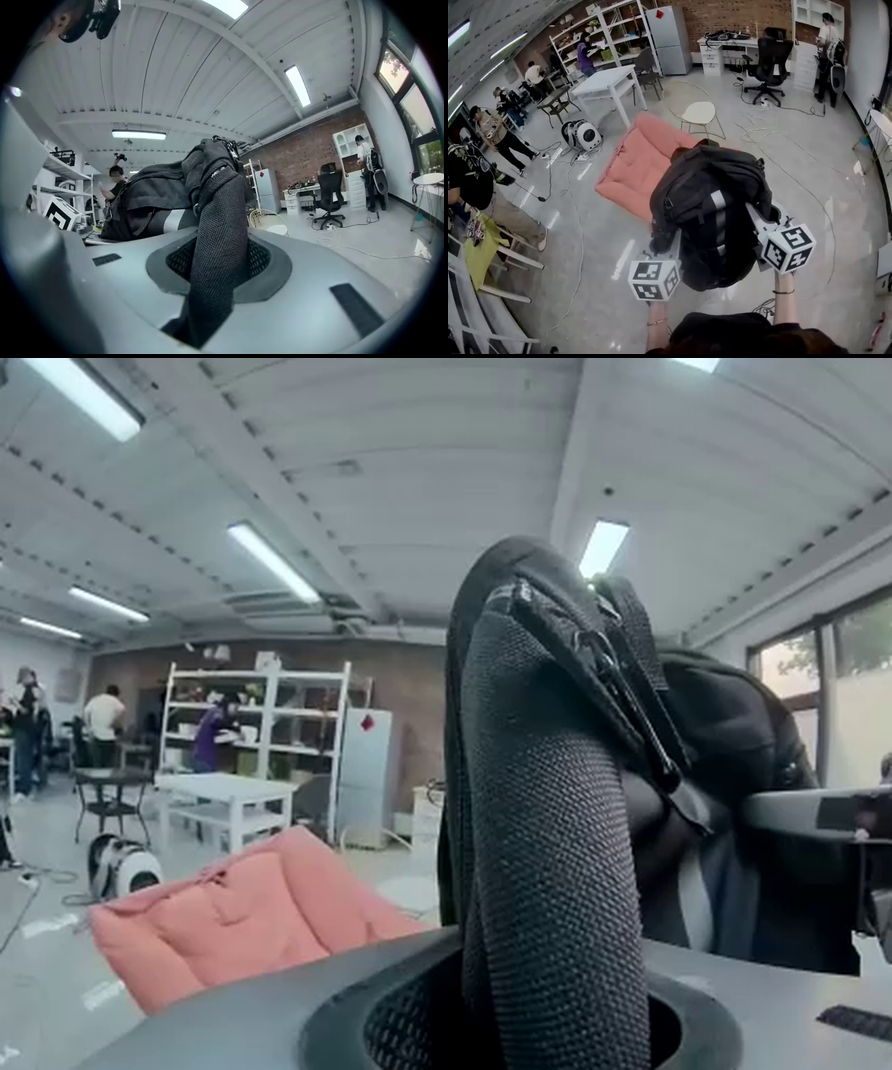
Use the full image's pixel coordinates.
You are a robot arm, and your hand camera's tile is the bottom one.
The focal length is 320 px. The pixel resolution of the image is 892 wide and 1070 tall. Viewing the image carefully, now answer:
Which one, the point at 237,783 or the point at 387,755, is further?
the point at 387,755

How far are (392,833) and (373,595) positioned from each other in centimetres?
285.6

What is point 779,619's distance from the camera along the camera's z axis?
6.354ft

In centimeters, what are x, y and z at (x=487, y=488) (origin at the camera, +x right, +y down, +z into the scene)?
(22.3, -154.8, 200.5)

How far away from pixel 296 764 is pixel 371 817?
1300 mm

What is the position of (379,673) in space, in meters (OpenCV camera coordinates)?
(-0.875, -0.533, 4.303)

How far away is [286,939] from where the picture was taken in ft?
1.910

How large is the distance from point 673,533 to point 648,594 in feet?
2.940

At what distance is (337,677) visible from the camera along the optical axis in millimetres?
3641

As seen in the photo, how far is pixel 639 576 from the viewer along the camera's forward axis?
253.1 cm

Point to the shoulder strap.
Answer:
(554, 863)

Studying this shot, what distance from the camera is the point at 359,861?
2.953 metres

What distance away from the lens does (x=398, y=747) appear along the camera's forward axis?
3.874 meters

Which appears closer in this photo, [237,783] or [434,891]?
[434,891]

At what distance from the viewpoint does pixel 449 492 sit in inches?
83.02

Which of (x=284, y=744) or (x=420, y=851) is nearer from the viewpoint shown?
(x=420, y=851)

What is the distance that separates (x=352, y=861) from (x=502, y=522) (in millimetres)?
3256

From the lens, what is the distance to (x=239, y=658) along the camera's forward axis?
186.48 inches
